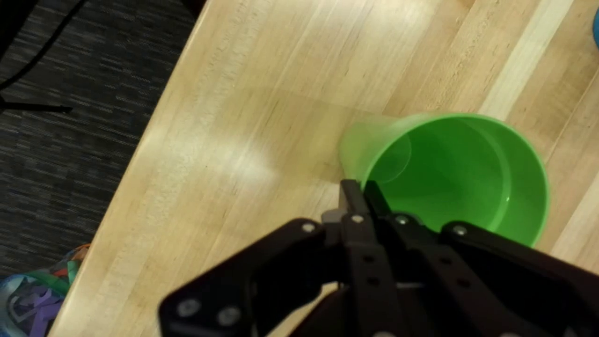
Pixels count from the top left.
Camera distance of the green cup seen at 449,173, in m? About 0.237 m
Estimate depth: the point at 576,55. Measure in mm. About 313 mm
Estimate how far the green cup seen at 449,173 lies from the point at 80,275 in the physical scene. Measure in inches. About 13.1 in
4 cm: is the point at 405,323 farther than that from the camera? Yes
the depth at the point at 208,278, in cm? About 9.3 cm
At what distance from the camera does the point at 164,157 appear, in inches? About 12.2 in
